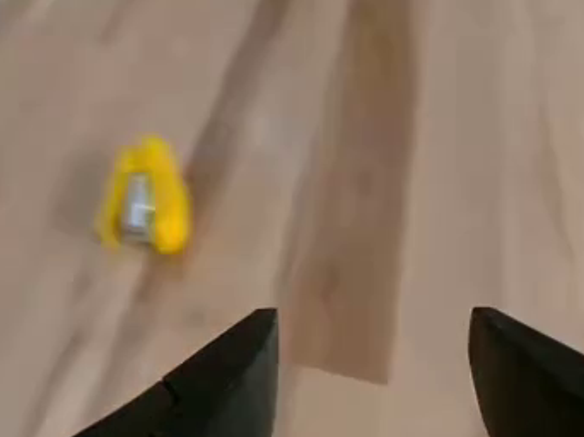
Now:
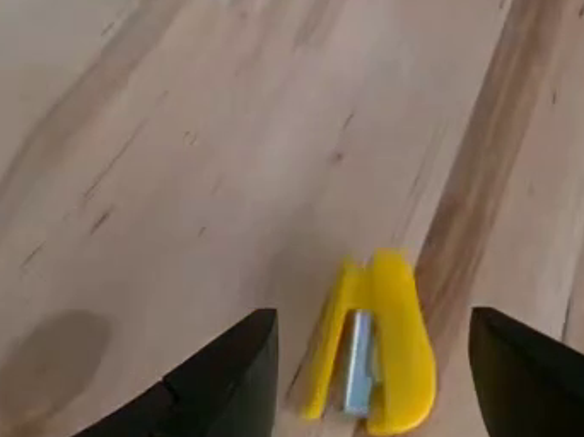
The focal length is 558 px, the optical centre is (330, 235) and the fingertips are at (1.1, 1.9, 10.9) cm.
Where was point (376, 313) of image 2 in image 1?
[144, 170]
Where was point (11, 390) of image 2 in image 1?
out of view
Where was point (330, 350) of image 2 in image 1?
[115, 200]
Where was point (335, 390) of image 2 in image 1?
[121, 223]
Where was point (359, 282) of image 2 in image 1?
[134, 157]
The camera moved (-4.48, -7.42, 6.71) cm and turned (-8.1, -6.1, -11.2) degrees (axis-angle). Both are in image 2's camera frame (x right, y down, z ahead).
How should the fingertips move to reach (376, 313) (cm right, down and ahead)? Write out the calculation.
Same point in image 1: (144, 170)
Lens distortion: small
Without the rotation = (144, 170) rotated by (8.1, 6.1, 11.2) degrees = (227, 62)
Parallax in y = 62 − 313 = -251 px
Pixels from centre = 62 − 235 = -173 px
Depth = (focal length × move down − pixels from centre × move ahead) ÷ parallax = (558 × (-7.42) − (-173) × 6.71) ÷ (-251) = (-4140.36 − (-1160.83)) ÷ (-251) = -2979.53 ÷ (-251) = 11.9 cm
Right of the camera = (x − centre x) × depth ÷ focal length = (376 − 330) × 11.9 ÷ 558 = 1.0 cm
Down from the camera = (y − centre y) × depth ÷ focal length = (313 − 235) × 11.9 ÷ 558 = 1.7 cm
Offset = (right, down, depth) − fingertips = (1.0, 1.7, 11.9) − (1.1, 1.9, 10.9) = (-0.1, -0.2, 1.0) cm
Between the fingers? maybe
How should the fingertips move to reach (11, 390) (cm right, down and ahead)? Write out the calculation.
Same point in image 1: out of view, so can't triangulate
Estimated depth ≈ 11.2 cm
Right of the camera = (x − centre x) × depth ÷ focal length = (11 − 330) × 11.2 ÷ 558 = -6.4 cm
Down from the camera = (y − centre y) × depth ÷ focal length = (390 − 235) × 11.2 ÷ 558 = 3.1 cm
Offset = (right, down, depth) − fingertips = (-6.4, 3.1, 11.2) − (1.1, 1.9, 10.9) = (-7.5, 1.2, 0.3) cm
Between the fingers? no
